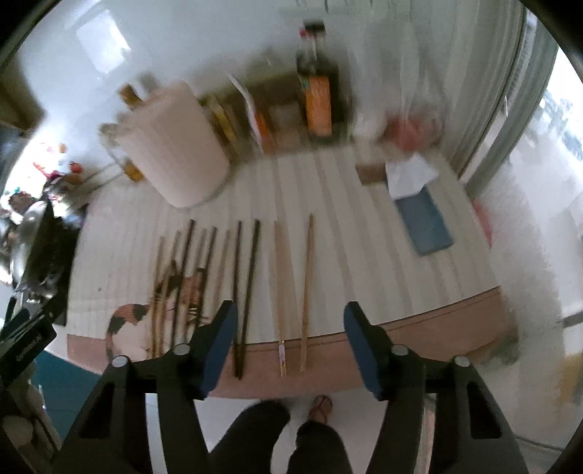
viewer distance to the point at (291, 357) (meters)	0.268
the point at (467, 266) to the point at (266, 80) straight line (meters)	0.489
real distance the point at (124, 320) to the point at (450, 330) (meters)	0.547
